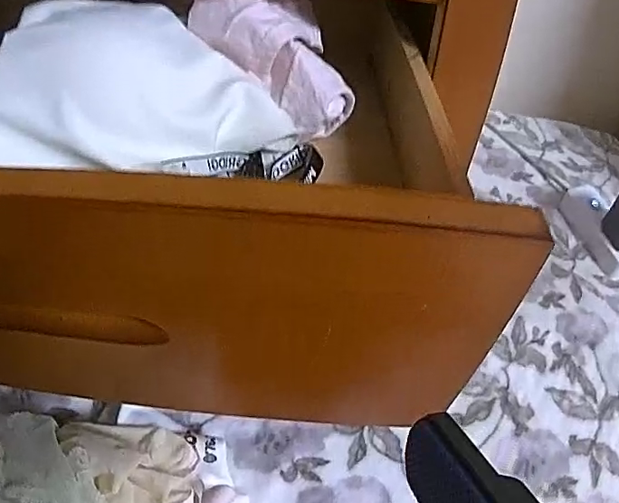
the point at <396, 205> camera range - 18.6 centimetres
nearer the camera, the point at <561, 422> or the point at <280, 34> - the point at <280, 34>
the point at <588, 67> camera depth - 73.1 centimetres
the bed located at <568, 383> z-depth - 46.7 centimetres
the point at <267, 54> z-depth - 32.4 centimetres
